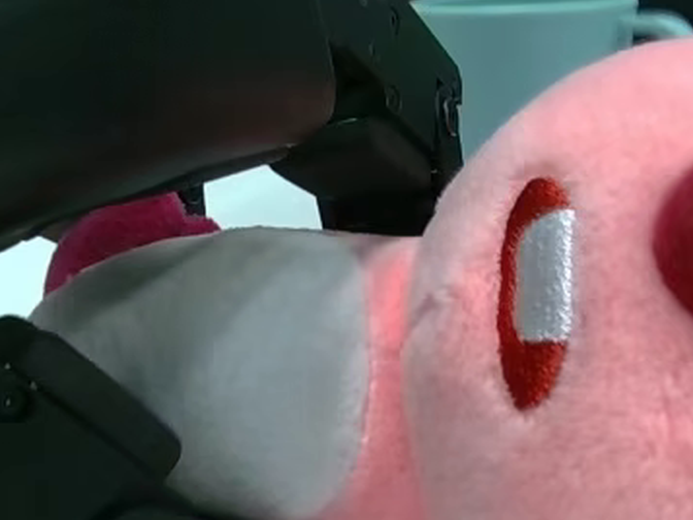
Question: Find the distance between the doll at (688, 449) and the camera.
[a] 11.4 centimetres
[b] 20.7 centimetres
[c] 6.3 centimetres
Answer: c

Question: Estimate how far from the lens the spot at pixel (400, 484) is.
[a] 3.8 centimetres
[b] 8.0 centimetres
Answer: b

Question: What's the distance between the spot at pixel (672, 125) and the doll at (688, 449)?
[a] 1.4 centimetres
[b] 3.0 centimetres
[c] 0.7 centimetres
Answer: b

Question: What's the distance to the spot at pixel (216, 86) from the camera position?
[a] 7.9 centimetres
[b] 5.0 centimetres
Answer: a

